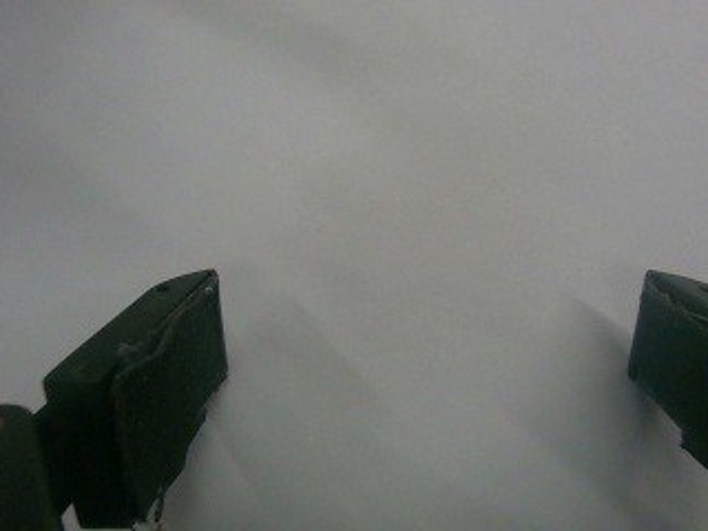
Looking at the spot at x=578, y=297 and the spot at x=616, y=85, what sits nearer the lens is the spot at x=578, y=297.
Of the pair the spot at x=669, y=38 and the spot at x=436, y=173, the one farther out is the spot at x=669, y=38.
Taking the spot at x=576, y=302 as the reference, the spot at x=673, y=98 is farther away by 1.1 inches.
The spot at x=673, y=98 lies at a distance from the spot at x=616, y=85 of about 0.7 inches.
